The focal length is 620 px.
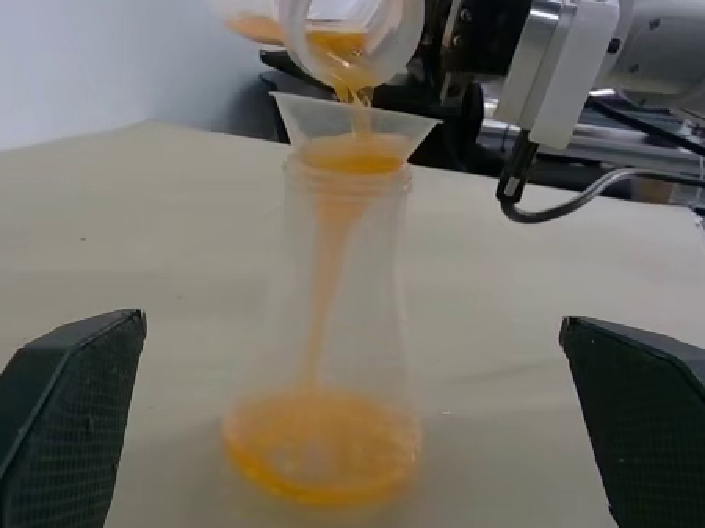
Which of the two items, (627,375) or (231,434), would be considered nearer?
(627,375)

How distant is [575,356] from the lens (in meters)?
0.100

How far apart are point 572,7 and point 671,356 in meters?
0.175

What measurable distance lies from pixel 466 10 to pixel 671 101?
0.138 m

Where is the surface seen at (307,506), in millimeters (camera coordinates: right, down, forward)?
(-18, 99, 246)

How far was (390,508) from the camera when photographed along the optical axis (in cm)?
25.2

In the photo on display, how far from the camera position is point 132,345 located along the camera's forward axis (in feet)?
0.305

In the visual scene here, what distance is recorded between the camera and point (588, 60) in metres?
0.222

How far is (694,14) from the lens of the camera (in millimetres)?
281

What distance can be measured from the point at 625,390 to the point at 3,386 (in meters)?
0.079

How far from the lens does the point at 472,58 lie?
239 mm

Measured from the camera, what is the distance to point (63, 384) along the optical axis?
0.219ft

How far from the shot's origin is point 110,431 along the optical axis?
0.266 ft

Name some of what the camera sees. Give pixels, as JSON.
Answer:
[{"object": "bottle", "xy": [331, 340]}]

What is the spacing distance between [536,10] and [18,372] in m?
0.208

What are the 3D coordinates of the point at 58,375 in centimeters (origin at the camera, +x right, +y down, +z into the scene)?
(-3.3, 1.3, 6.7)
